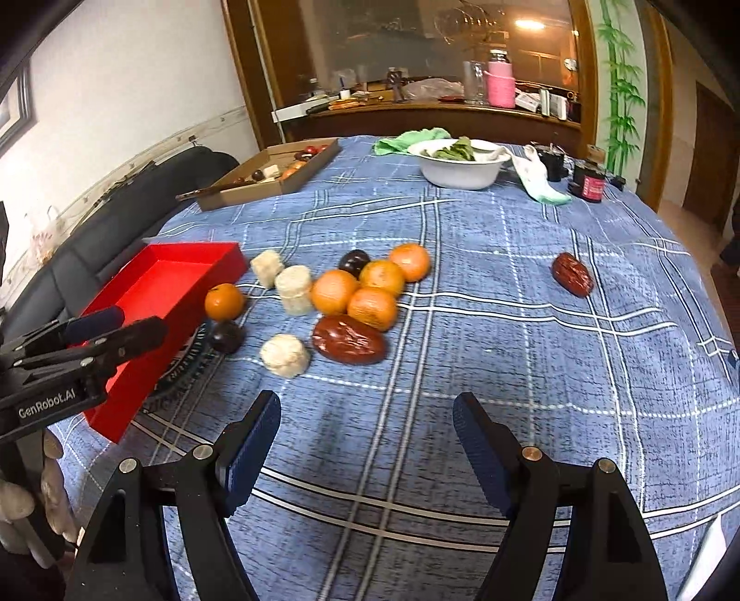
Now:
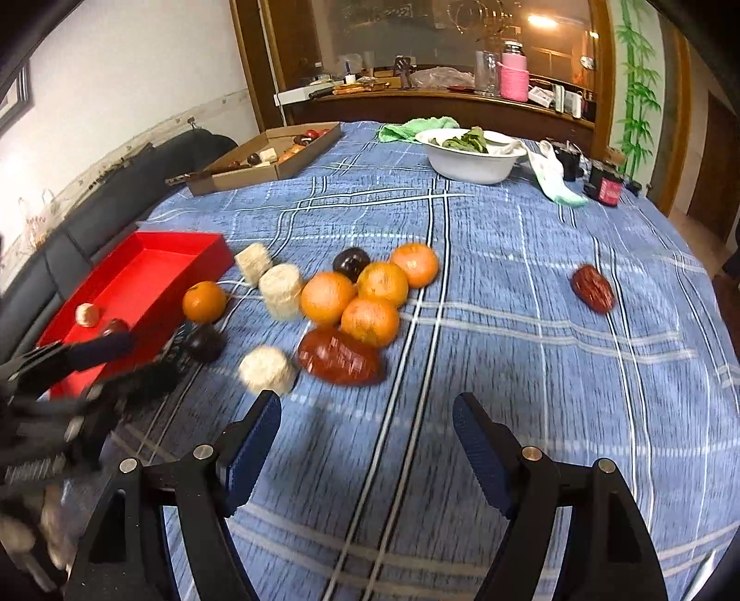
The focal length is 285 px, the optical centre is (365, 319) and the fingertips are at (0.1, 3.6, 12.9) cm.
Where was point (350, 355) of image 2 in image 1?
[356, 336]
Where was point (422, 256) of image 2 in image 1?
[415, 254]
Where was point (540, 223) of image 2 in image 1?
[522, 221]
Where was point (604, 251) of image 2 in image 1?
[582, 241]
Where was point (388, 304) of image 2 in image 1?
[387, 295]
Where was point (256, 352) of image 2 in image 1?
[274, 340]
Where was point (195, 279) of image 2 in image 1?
[213, 283]
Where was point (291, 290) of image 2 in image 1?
[303, 287]
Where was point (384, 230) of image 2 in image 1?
[382, 235]
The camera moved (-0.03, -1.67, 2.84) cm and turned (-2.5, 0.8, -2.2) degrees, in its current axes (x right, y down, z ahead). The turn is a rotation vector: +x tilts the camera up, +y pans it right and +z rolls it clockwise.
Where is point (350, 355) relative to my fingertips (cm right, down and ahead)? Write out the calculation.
In image 1: (356, 336)
Lens distortion: small
Corrected for the turn = (356, 336) rotated by (2.5, -0.8, 2.2) degrees = (352, 323)
Parallax in y = 323 - 355 = -32 px
Pixels from centre = 323 - 319 = 4 px
Depth = (focal length × move down - pixels from centre × move ahead) / parallax = (285 × (-1.67) - 4 × 2.84) / (-32) = (-475.95 - 11.36) / (-32) = -487.31 / (-32) = 15.2 cm
Right of the camera = (x - centre x) × depth / focal length = (350 - 365) × 15.2 / 285 = -0.8 cm
Down from the camera = (y - centre y) × depth / focal length = (355 - 319) × 15.2 / 285 = 1.9 cm
Offset = (right, down, depth) - fingertips = (-0.8, 1.9, 15.2) - (0.1, 3.6, 12.9) = (-0.9, -1.7, 2.3) cm
Would closing now pinch that exact spot? no
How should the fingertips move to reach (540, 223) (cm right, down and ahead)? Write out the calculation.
In image 1: (522, 221)
Lens distortion: too large to triangulate
Depth ≈ 20.5 cm
Right of the camera ≈ 15.3 cm
Down from the camera ≈ -8.4 cm
Offset = (right, down, depth) - fingertips = (15.3, -8.4, 20.5) - (0.1, 3.6, 12.9) = (15.2, -12.0, 7.6) cm
Would closing now pinch that exact spot? no
